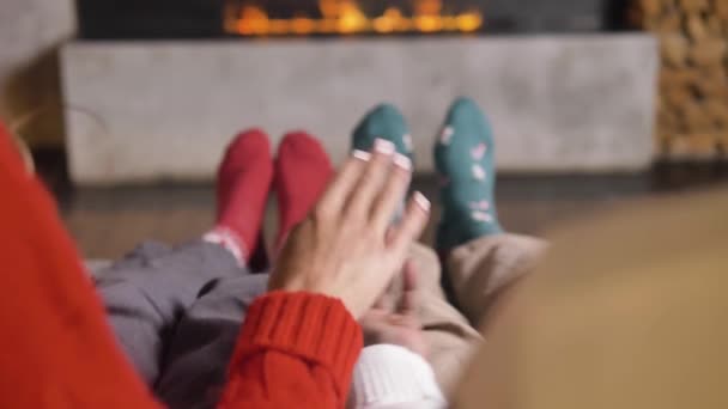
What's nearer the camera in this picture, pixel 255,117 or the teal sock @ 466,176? The teal sock @ 466,176 is closer to the camera.
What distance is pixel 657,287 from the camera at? Approximately 2.9ft.
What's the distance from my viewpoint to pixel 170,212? Somewhere near 10.0ft.
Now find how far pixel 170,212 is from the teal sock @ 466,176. I'd say 3.0ft.
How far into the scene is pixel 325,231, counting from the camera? Pixel 325,231 sits about 5.0ft away.
